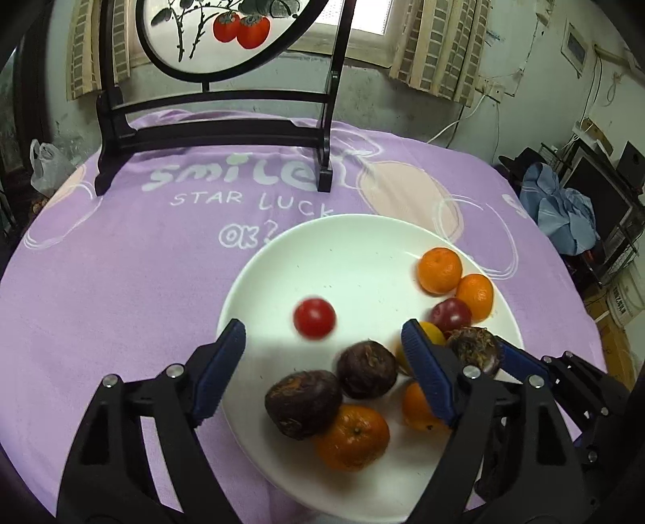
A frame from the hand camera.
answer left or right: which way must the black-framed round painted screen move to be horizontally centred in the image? Right.
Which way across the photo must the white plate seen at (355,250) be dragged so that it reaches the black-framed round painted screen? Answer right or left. Left.
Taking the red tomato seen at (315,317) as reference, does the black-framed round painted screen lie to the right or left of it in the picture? Left.
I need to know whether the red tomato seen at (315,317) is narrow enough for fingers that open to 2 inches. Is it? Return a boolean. True
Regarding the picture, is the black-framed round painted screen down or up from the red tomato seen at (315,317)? Up.
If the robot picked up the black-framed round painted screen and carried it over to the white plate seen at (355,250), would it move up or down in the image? Down.
